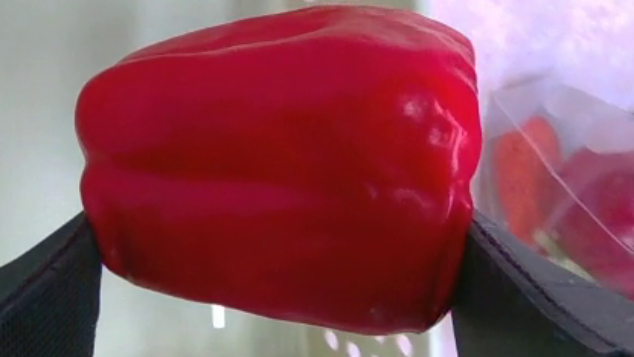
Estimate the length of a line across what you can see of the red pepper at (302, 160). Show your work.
Physical size ≈ 7.5 cm
Edges: (77, 128), (469, 184)
Size in the image = sqrt((469 - 77)^2 + (184 - 128)^2) = 396 px
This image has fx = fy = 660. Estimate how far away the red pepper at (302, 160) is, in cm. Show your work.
Distance from the camera = focal length * physical size / size in the image = 660 * 7.5 / 396 = 12.5 cm
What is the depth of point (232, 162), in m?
0.12
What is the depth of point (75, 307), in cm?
11.8
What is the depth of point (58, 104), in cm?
24.3
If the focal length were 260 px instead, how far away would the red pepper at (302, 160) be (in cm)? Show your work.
Distance from the camera = focal length * physical size / size in the image = 260 * 7.5 / 396 = 4.9 cm
